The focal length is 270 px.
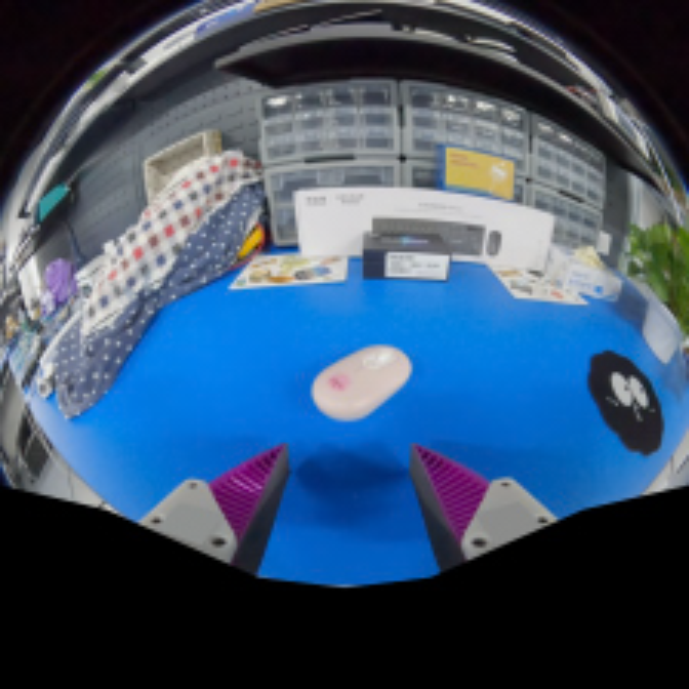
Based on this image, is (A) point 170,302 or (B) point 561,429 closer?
(B) point 561,429

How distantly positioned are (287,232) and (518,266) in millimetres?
510

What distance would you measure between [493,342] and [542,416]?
0.389 feet

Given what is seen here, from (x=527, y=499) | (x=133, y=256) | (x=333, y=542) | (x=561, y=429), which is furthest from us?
(x=133, y=256)

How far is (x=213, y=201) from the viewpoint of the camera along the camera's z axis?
45.9cm

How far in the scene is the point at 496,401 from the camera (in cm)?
23.0

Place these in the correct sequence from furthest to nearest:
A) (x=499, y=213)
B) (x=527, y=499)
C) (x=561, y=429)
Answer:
(x=499, y=213) → (x=561, y=429) → (x=527, y=499)

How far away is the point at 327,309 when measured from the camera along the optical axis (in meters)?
0.37

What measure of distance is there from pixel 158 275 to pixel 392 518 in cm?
50.8

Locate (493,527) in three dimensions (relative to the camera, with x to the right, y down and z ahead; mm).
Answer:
(51, 63, 64)

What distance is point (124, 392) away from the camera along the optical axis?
0.26 meters

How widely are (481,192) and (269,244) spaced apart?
18.78 inches

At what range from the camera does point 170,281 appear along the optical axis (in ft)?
1.37

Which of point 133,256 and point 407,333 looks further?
point 133,256

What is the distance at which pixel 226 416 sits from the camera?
0.770 ft

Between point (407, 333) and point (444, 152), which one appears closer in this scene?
point (407, 333)

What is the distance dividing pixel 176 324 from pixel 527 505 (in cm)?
46.7

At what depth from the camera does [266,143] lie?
16.77 inches

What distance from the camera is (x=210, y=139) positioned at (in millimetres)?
472

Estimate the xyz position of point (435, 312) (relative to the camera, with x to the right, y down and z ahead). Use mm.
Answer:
(124, -43, 355)

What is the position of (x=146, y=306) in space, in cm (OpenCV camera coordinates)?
(-35.8, -6.8, 38.2)

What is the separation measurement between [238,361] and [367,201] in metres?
0.35

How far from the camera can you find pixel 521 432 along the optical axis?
19.8 centimetres
